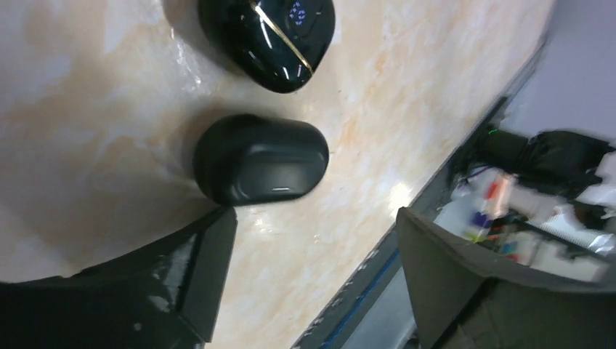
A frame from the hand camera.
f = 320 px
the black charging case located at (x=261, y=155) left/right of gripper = left
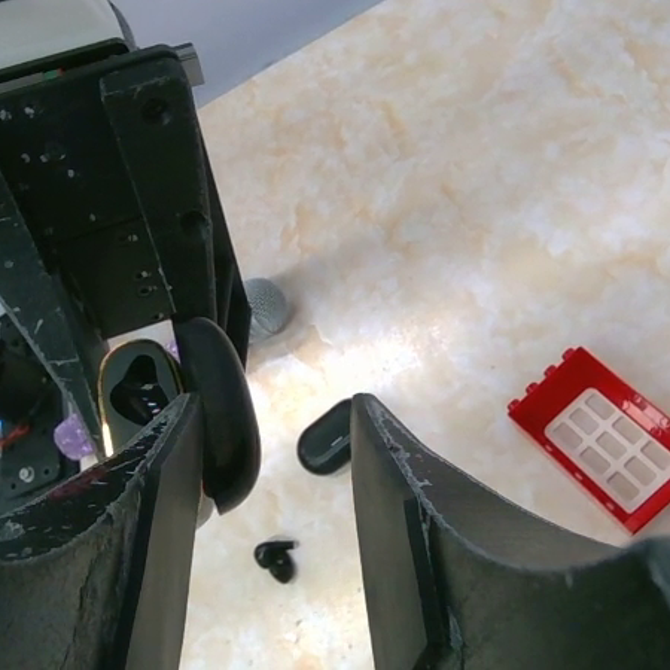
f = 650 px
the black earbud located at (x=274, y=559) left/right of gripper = left
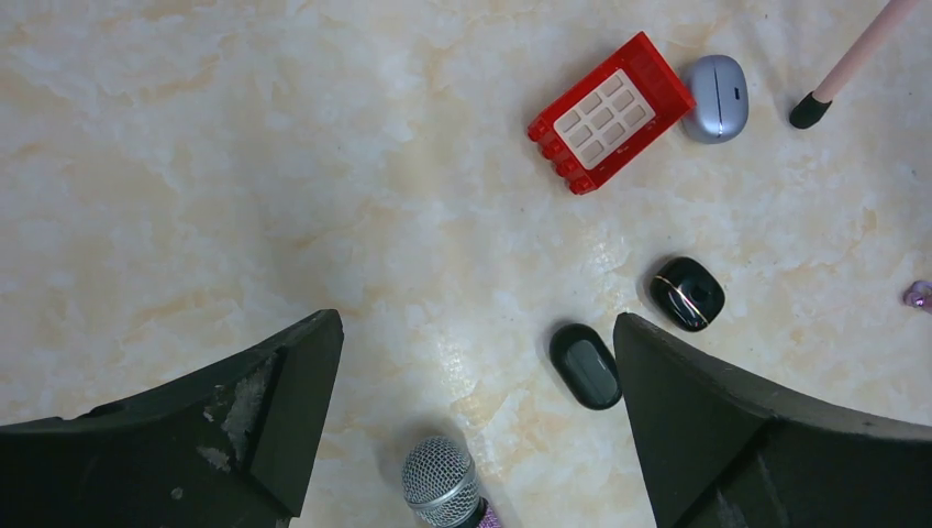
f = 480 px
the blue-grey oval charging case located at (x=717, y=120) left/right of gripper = right
